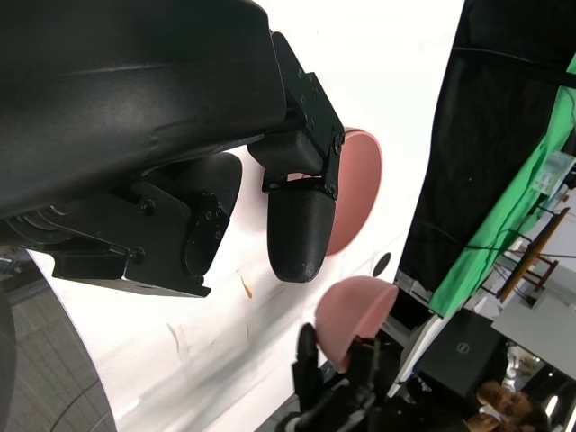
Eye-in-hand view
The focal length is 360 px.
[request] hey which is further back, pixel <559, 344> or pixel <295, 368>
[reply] That's pixel <559, 344>.
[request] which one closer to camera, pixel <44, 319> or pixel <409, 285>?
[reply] Pixel <44, 319> is closer to the camera.
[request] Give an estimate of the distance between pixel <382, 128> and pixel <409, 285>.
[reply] Close to 88.9 centimetres.
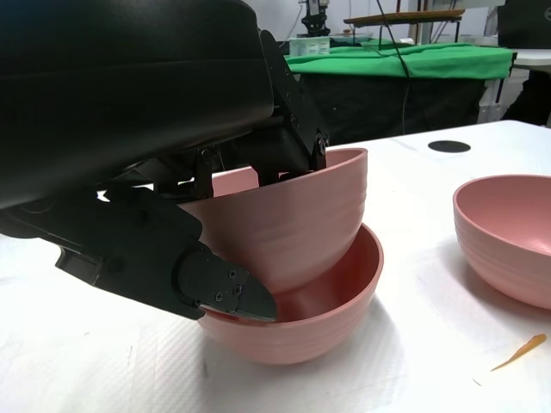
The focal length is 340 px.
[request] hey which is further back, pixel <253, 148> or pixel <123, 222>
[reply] That's pixel <253, 148>.
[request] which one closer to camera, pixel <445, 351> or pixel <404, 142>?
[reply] Pixel <445, 351> is closer to the camera.
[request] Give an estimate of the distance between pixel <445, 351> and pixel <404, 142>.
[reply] Close to 40.6 centimetres.
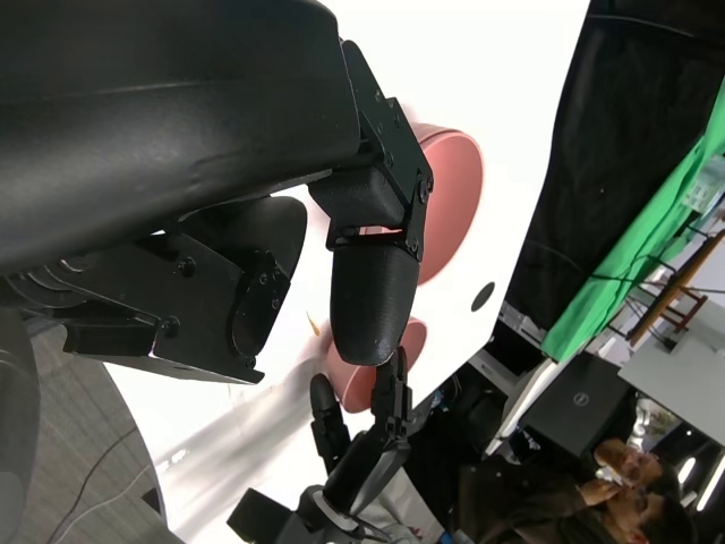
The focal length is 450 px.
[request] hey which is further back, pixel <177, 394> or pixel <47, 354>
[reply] That's pixel <47, 354>.
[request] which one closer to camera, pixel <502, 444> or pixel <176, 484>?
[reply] Pixel <176, 484> is closer to the camera.
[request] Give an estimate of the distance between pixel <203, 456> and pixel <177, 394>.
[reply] Close to 10.8 centimetres.
